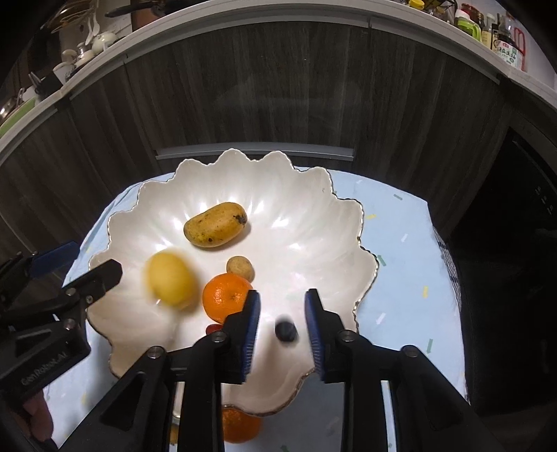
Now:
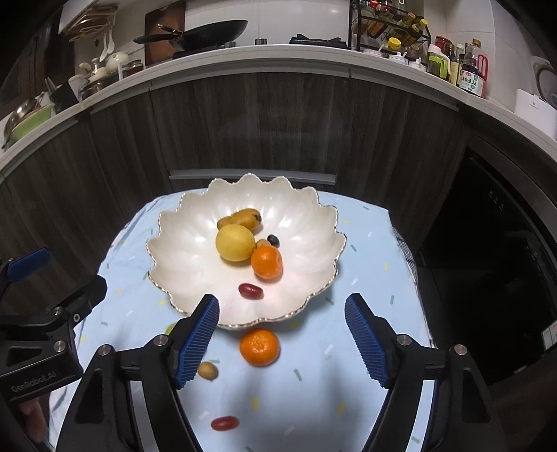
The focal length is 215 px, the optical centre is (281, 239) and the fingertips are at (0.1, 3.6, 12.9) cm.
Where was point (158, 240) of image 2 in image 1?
[107, 254]
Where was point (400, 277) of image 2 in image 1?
[443, 308]
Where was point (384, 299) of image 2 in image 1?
[420, 345]
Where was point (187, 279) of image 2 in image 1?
[137, 313]
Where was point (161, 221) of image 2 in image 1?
[111, 227]
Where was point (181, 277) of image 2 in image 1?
[131, 310]
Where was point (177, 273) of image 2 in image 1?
[127, 303]
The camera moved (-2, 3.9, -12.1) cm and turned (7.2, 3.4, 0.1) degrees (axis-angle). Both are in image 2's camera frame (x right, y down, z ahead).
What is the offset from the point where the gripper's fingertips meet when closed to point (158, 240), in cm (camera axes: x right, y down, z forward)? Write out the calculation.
In image 1: (107, 254)
Lens distortion: too large to triangulate
Depth by eye ≈ 28.6 cm
Right of the camera ≈ -18.5 cm
Down from the camera ≈ 0.1 cm
From the fingertips = (right, down, depth) − fingertips = (-18.5, 0.1, 28.6) − (0.1, 3.6, 12.9) = (-18.6, -3.5, 15.7) cm
Would closing now pinch that exact spot? no
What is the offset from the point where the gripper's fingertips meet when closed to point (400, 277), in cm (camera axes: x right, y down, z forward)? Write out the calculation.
In image 1: (443, 308)
Lens distortion: too large to triangulate
Depth by eye ≈ 29.7 cm
Right of the camera ≈ 18.6 cm
Down from the camera ≈ 5.9 cm
From the fingertips = (right, down, depth) − fingertips = (18.6, 5.9, 29.7) − (0.1, 3.6, 12.9) = (18.5, 2.3, 16.8) cm
Would closing now pinch that exact spot? no
